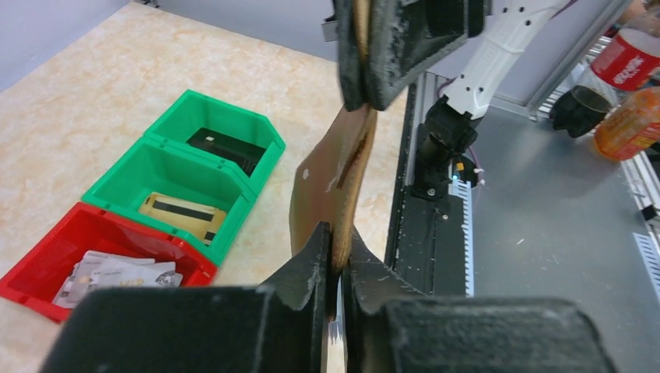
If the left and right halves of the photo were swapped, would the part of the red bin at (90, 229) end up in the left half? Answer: No
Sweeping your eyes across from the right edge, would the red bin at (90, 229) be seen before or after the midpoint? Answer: After
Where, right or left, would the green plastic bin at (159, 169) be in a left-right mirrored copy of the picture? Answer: Right
